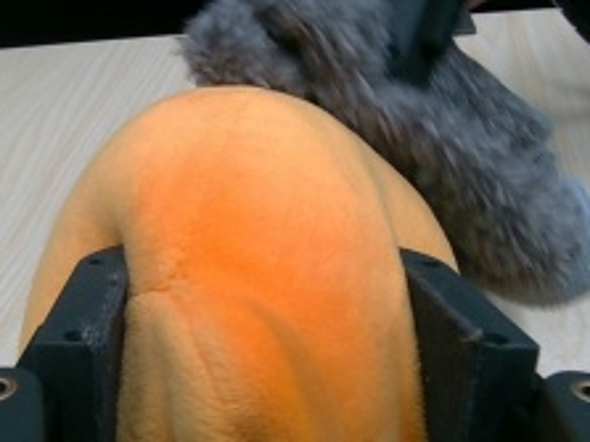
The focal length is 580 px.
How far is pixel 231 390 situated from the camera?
0.07 meters

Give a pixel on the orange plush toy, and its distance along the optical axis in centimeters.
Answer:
(247, 318), 7.9 centimeters

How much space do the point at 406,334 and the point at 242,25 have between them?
0.300 feet

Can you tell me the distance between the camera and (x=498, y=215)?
158 millimetres

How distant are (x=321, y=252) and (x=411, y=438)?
0.101 feet

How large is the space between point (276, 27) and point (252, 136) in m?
0.06

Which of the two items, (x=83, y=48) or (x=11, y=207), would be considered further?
(x=83, y=48)

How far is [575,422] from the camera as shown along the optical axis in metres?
0.07

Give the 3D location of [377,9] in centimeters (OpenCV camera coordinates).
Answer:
(2.1, -5.6, 15.9)

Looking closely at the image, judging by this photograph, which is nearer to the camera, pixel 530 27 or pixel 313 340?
pixel 313 340

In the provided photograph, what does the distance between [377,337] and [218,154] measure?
0.04 meters

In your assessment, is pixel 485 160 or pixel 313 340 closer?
pixel 313 340

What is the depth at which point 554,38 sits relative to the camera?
1.348ft

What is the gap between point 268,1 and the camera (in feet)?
0.48

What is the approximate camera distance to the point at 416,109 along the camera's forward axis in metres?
0.15

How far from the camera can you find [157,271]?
8.5 cm

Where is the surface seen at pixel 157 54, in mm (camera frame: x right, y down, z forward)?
(-111, -134, 457)

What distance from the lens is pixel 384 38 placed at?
15.7 centimetres
